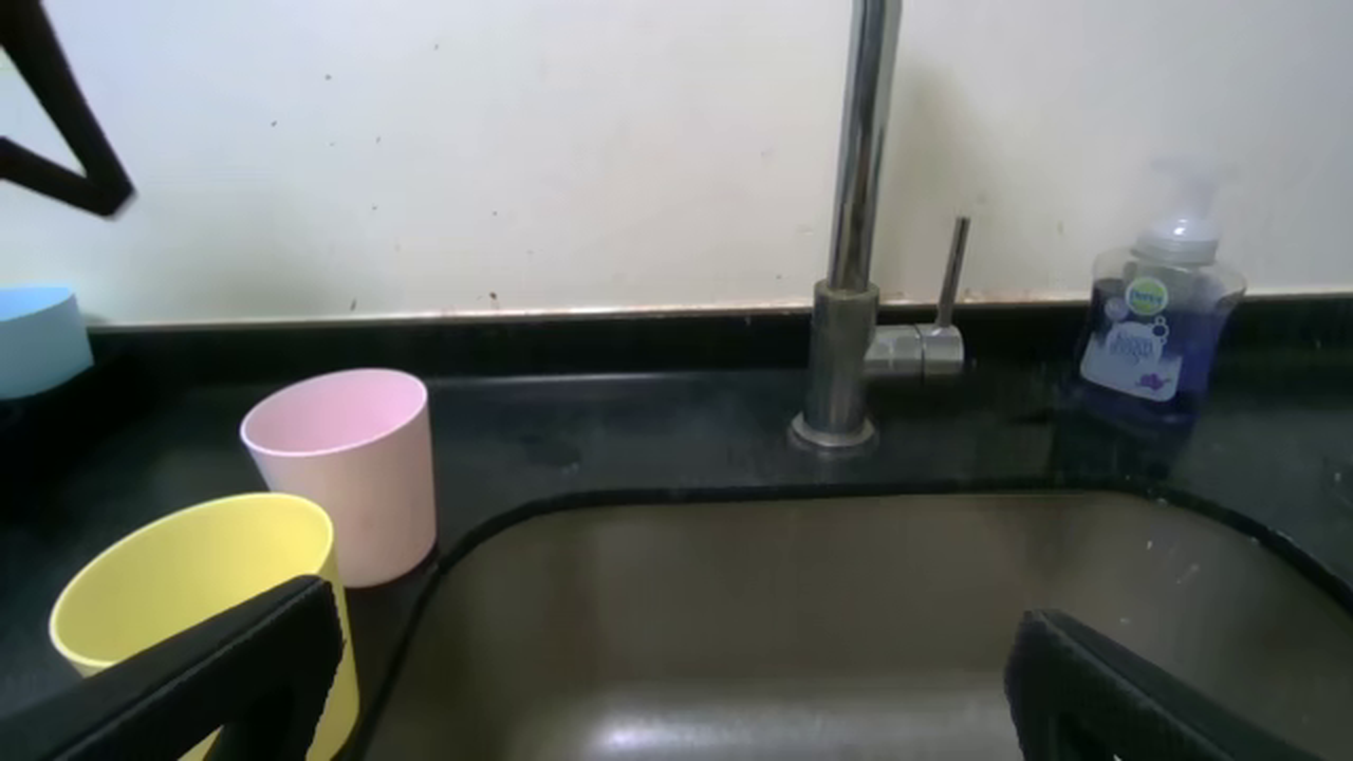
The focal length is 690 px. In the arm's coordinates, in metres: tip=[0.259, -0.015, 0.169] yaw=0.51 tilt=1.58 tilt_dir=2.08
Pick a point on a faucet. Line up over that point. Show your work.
Faucet: pixel (857, 235)
Going straight down, the gripper lands: below the picture
Offset right in the picture ≈ 0.088 m
Offset up in the picture ≈ 0.291 m
Picture right, in the arm's axes = (cos(yaw), sin(yaw)) = (cos(0.51), sin(0.51)) = (0.873, 0.488)
Picture up, in the arm's axes = (-sin(yaw), cos(yaw)) = (-0.488, 0.873)
Move = offset right * picture right + offset up * picture up = 0.088 * (0.873, 0.488) + 0.291 * (-0.488, 0.873) = (-0.065, 0.297) m
Target = tip + move = (0.259, -0.015) + (-0.065, 0.297) = (0.194, 0.282) m
Distance to move = sqrt((-0.065)^2 + 0.297^2) = 0.304 m
Lined up to begin with (within 0.02 m)? 0.304 >= 0.02, so no
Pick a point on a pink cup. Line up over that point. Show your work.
Pink cup: pixel (349, 466)
Going straight down, the gripper lands: below the picture
Offset right in the picture ≈ -0.142 m
Offset up in the picture ≈ 0.166 m
Picture right, in the arm's axes = (cos(yaw), sin(yaw)) = (cos(0.51), sin(0.51)) = (0.873, 0.488)
Picture up, in the arm's axes = (-sin(yaw), cos(yaw)) = (-0.488, 0.873)
Move = offset right * picture right + offset up * picture up = -0.142 * (0.873, 0.488) + 0.166 * (-0.488, 0.873) = (-0.205, 0.076) m
Target = tip + move = (0.259, -0.015) + (-0.205, 0.076) = (0.054, 0.061) m
Distance to move = sqrt((-0.205)^2 + 0.076^2) = 0.219 m
Lined up to begin with (within 0.02 m)? 0.219 >= 0.02, so no
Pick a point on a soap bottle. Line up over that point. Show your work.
Soap bottle: pixel (1153, 318)
Going straight down, the gripper lands: below the picture
Offset right in the picture ≈ 0.272 m
Offset up in the picture ≈ 0.315 m
Picture right, in the arm's axes = (cos(yaw), sin(yaw)) = (cos(0.51), sin(0.51)) = (0.873, 0.488)
Picture up, in the arm's axes = (-sin(yaw), cos(yaw)) = (-0.488, 0.873)
Move = offset right * picture right + offset up * picture up = 0.272 * (0.873, 0.488) + 0.315 * (-0.488, 0.873) = (0.084, 0.408) m
Target = tip + move = (0.259, -0.015) + (0.084, 0.408) = (0.343, 0.393) m
Distance to move = sqrt(0.084^2 + 0.408^2) = 0.417 m
Lined up to begin with (within 0.02 m)? 0.417 >= 0.02, so no
